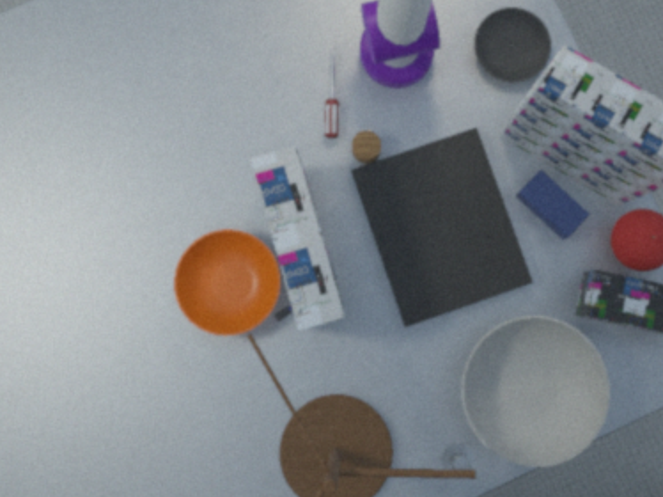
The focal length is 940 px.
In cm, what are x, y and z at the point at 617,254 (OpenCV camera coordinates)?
(37.2, 0.8, 120.2)

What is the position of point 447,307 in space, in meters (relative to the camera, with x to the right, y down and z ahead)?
(0.152, 0.078, 1.227)

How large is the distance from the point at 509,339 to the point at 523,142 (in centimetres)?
26.0

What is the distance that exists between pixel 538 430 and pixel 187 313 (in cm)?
47.9

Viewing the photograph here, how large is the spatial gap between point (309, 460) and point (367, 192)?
0.355 metres

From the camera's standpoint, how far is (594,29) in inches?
76.06

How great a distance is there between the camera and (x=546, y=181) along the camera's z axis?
4.000ft

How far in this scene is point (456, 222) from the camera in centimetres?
123.4

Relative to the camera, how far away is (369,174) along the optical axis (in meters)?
1.242

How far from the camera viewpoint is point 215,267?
1.258 meters

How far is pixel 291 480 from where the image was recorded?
1226 millimetres

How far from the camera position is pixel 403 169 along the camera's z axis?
1.241 metres

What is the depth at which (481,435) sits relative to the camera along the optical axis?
3.896 feet

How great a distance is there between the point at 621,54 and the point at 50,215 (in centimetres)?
123.6

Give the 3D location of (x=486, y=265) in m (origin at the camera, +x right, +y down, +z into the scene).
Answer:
(0.205, 0.022, 1.229)

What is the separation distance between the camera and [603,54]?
6.325 ft
